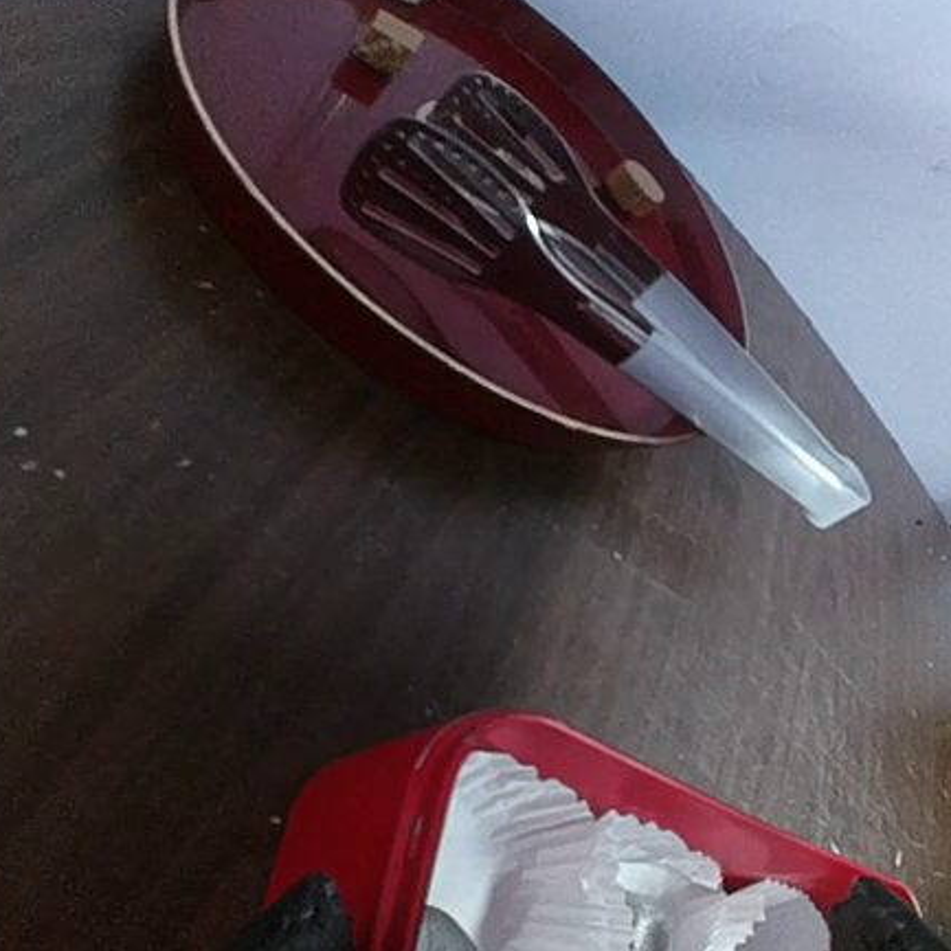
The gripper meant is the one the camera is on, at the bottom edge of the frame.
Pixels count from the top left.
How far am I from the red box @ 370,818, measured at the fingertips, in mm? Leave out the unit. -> 43
